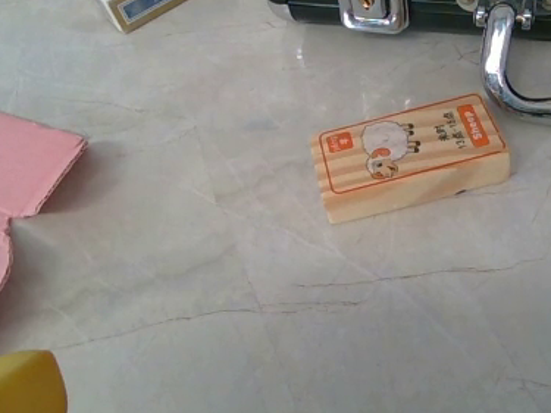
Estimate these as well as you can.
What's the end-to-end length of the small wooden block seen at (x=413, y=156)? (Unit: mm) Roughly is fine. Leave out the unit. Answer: 59
